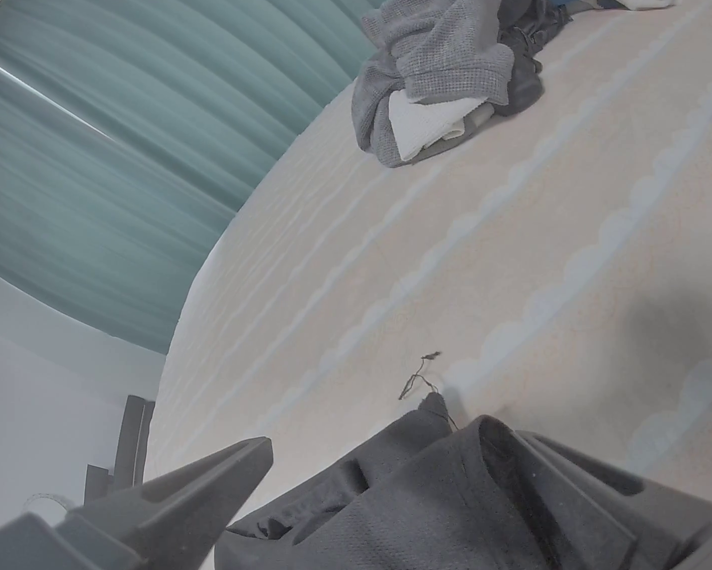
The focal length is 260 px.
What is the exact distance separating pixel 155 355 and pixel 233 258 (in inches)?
86.65

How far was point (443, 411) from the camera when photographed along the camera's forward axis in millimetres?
113

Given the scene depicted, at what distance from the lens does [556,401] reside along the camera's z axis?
0.083 meters

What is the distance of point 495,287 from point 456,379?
0.054 meters

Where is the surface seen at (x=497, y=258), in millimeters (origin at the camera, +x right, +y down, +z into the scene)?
(80, -16, 136)

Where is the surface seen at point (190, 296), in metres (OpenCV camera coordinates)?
(-0.812, 0.041, 1.177)

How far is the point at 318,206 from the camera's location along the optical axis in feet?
1.243

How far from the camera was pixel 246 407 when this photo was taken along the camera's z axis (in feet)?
0.876

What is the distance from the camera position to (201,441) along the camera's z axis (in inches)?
13.18

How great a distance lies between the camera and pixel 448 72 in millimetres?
164

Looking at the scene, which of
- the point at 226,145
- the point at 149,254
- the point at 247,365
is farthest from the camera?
the point at 149,254

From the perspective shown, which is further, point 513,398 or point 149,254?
point 149,254

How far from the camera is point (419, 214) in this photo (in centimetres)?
20.4

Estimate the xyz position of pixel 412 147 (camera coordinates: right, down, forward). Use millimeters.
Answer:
(49, -129, 225)

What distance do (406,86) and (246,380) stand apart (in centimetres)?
35.4

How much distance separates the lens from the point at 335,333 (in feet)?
0.689

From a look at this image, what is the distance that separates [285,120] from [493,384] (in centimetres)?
149.9

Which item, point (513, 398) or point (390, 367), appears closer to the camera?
point (513, 398)

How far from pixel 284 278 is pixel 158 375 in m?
2.505

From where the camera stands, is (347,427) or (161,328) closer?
(347,427)

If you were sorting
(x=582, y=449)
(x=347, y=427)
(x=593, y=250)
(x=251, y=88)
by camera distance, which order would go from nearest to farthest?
(x=582, y=449), (x=593, y=250), (x=347, y=427), (x=251, y=88)

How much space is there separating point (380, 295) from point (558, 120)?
19.2 centimetres

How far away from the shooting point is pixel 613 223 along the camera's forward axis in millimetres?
93
